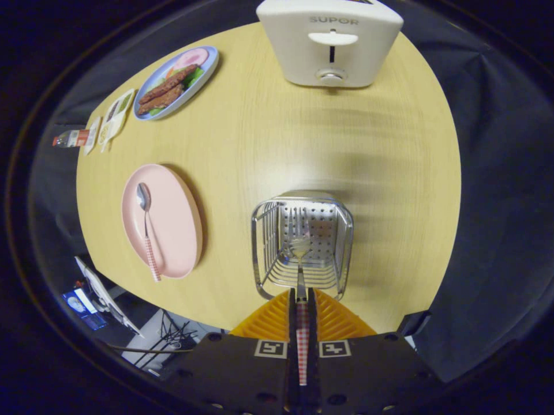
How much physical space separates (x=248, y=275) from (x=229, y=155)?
0.210 meters

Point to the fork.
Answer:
(299, 271)

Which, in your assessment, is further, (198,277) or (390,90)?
(198,277)

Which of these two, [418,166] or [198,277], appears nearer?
[418,166]

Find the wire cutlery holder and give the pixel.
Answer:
(339, 230)

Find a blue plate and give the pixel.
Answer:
[208,72]

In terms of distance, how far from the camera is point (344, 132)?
0.216 metres

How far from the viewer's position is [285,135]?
0.231 metres

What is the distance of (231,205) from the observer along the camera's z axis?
26.2 cm

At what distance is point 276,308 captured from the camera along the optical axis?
4.05 inches

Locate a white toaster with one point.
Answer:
(330, 46)

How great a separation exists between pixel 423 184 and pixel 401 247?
11.5cm

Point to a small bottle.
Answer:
[71,139]

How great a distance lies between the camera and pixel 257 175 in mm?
248

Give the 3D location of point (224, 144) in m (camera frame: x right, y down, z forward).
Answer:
(-0.079, -0.103, 0.249)

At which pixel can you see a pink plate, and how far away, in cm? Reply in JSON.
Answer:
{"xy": [176, 225], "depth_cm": 28.2}

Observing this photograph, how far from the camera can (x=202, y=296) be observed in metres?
0.309

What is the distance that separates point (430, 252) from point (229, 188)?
0.334 meters

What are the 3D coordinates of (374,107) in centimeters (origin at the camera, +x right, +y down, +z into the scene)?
(12.9, -16.7, 20.0)

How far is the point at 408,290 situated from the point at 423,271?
0.159ft

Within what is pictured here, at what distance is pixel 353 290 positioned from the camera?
0.251 meters

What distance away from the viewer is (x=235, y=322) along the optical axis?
30.9cm
